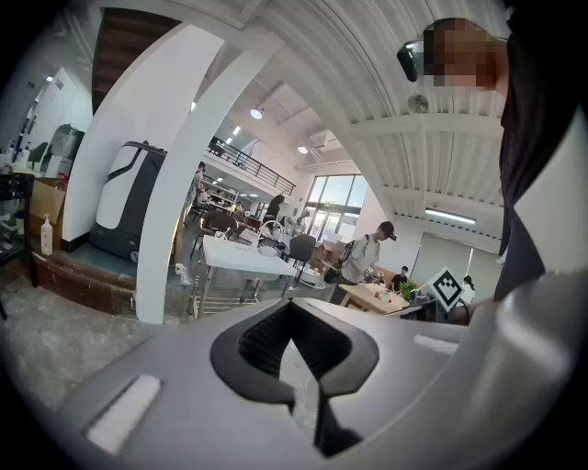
Q1. How far is the surface at column 173, row 171 from where the picture was taken? Use metres.
A1. 0.66

Q2. How far is the surface at column 406, row 233 from where the picture was taken? Use metres.
A2. 3.91

Q3. How far is the surface at column 321, row 164 from where the picture was taken? Use metres.
A3. 7.01

Q4. How far is the surface at column 400, row 273 from where the picture was taken? Use metres.
A4. 3.72

Q5. How far is the surface at column 343, row 154 from where the picture was taken? Use metres.
A5. 6.10

